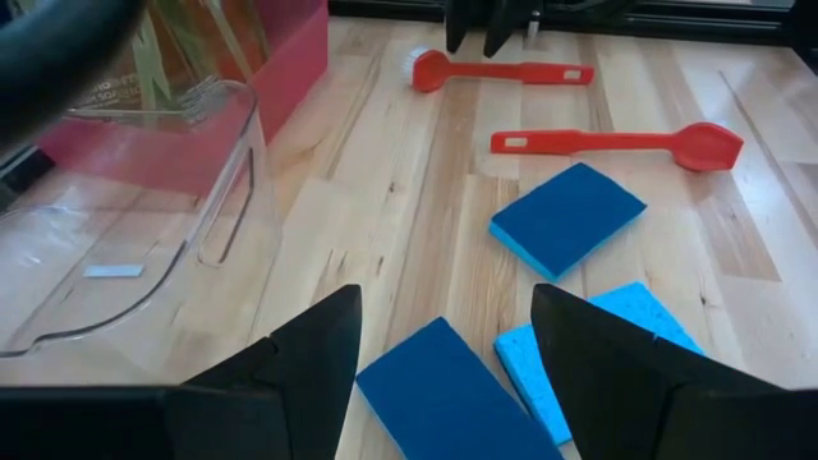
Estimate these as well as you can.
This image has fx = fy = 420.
- the red brush at (706, 147) depth: 0.332 m
- the blue sponge at (560, 221) distance from viewpoint: 0.296 m
- the blue sponge at (560, 221) grip opening: 0.062 m
- Euclidean the red brush at (706, 147)–the blue sponge at (560, 221): 0.150 m
